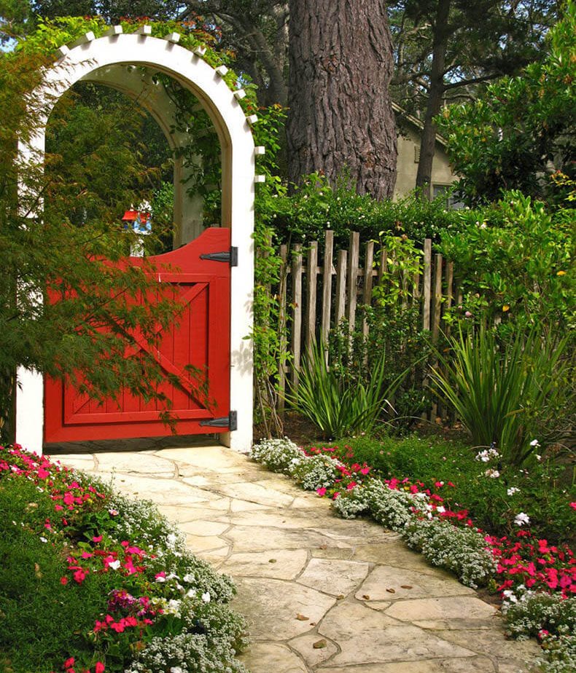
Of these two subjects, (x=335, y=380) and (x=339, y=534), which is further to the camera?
(x=335, y=380)

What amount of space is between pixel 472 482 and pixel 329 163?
4623 millimetres

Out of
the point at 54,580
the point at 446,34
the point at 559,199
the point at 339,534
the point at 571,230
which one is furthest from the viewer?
the point at 446,34

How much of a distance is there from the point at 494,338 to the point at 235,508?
3.18 m

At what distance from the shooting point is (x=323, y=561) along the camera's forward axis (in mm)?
4242

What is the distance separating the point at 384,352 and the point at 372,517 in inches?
85.5

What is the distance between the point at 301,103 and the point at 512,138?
2198mm

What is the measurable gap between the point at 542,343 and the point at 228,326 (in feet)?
7.79

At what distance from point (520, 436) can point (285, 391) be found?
2241 millimetres

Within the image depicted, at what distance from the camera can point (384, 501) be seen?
16.2 feet

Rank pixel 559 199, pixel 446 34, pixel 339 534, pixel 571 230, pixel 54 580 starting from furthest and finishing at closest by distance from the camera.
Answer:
pixel 446 34 > pixel 559 199 > pixel 571 230 > pixel 339 534 > pixel 54 580

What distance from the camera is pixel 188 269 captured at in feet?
20.9

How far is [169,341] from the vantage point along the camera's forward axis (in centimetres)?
638

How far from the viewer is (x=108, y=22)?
1920 cm

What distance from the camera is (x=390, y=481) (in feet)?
17.4

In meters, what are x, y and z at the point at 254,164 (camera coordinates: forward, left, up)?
(6.60, 0.26, 1.36)

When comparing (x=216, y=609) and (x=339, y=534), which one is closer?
(x=216, y=609)

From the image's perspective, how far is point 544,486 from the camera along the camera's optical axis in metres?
4.84

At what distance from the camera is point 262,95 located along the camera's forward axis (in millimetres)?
24516

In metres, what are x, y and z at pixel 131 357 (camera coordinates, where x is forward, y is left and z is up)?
(4.00, 0.74, -0.10)

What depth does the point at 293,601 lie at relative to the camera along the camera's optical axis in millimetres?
3703

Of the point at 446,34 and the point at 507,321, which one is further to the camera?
the point at 446,34

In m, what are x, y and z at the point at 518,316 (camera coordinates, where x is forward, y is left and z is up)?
(6.76, -1.86, 0.16)
